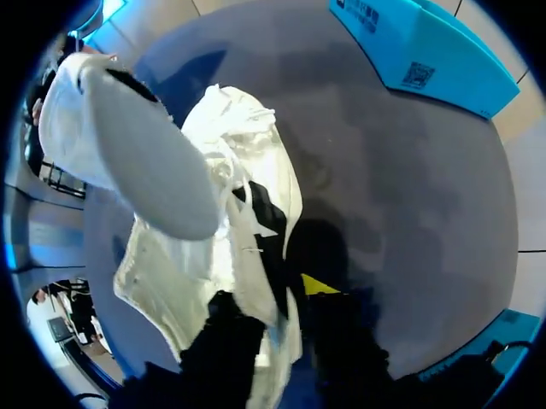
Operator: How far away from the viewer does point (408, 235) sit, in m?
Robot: 0.14 m
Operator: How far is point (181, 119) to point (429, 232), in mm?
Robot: 348 mm
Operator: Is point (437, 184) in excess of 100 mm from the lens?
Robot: yes
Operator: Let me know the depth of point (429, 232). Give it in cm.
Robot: 14 cm
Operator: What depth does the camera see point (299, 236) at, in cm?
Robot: 16 cm
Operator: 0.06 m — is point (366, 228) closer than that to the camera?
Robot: no
